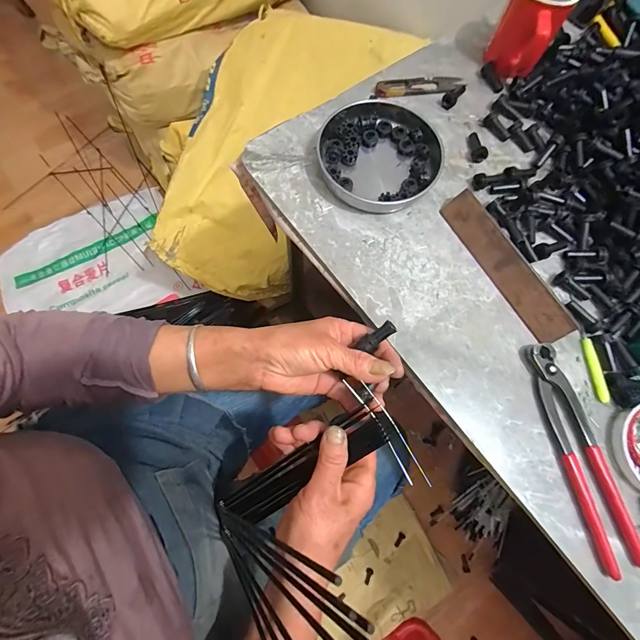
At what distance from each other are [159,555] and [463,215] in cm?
43.2

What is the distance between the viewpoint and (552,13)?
39.5 centimetres

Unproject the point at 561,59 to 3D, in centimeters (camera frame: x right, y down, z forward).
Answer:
(33.1, -35.7, 47.6)

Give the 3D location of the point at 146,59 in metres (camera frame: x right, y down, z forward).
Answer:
(-0.433, -0.651, 0.868)

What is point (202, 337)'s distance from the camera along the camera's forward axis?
0.969 ft

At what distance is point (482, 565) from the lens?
3.217ft

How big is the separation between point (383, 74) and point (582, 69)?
263mm

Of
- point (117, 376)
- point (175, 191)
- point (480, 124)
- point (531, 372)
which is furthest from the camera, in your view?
point (175, 191)

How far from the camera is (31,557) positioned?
19.2 cm

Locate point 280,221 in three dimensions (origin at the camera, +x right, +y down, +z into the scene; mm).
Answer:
(-47, -116, 407)

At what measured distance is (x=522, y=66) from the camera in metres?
0.442

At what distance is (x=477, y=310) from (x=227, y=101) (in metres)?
0.877

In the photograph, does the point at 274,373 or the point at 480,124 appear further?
the point at 480,124

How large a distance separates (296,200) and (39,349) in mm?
283

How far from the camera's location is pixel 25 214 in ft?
4.412

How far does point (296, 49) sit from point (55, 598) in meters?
1.036

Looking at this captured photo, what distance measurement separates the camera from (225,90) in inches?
35.59

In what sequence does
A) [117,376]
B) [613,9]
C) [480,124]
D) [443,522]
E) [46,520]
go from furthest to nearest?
[443,522] > [613,9] > [480,124] > [117,376] > [46,520]

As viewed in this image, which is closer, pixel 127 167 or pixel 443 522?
pixel 443 522

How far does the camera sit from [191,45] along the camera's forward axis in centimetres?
87.0

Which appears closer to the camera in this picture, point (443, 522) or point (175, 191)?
point (175, 191)

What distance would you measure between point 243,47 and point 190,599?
1.099 meters

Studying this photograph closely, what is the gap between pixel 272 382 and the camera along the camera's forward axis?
0.980 ft
